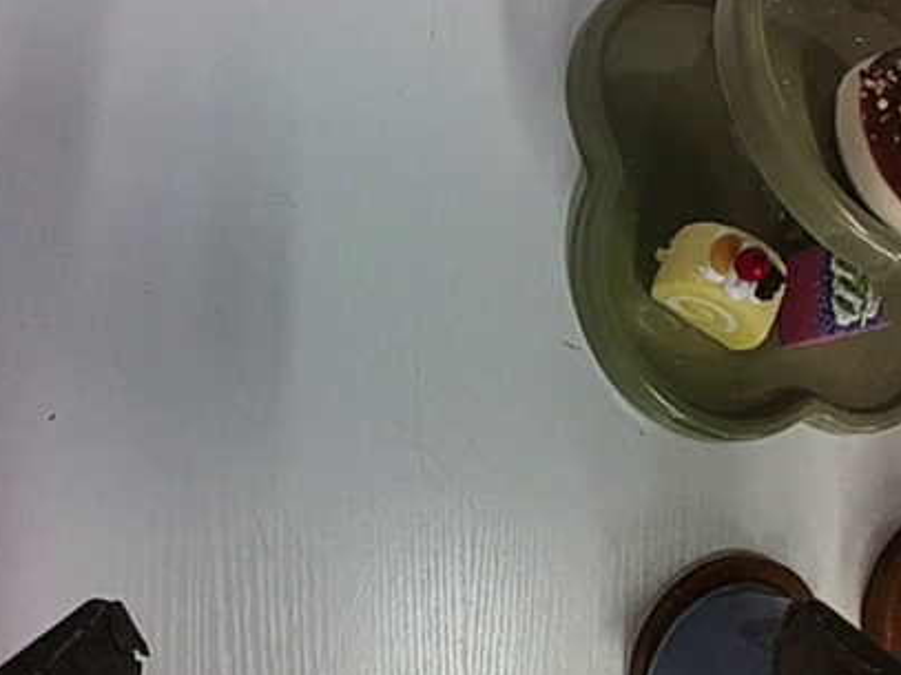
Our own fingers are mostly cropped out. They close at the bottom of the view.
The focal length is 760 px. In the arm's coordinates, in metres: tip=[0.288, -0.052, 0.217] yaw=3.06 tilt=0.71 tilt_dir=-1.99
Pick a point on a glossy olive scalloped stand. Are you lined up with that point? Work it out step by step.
Glossy olive scalloped stand: at (665, 162)
Where the gripper would land if lowered straight down: (316, 507)
Offset right in the picture ~ 0.164 m
Offset up in the picture ~ 0.161 m
Picture right, in the arm's axes = (cos(yaw), sin(yaw)) = (cos(3.06), sin(3.06)) = (-0.997, 0.082)
Picture up, in the arm's axes = (-sin(yaw), cos(yaw)) = (-0.082, -0.997)
Move = offset right * picture right + offset up * picture up = 0.164 * (-0.997, 0.082) + 0.161 * (-0.082, -0.997) = (-0.177, -0.147) m
New position = tip + move = (0.288, -0.052) + (-0.177, -0.147) = (0.111, -0.199) m
Distance to move = sqrt((-0.177)**2 + (-0.147)**2) = 0.230 m
Lined up (within 0.02 m)? 0.230 >= 0.02, so no
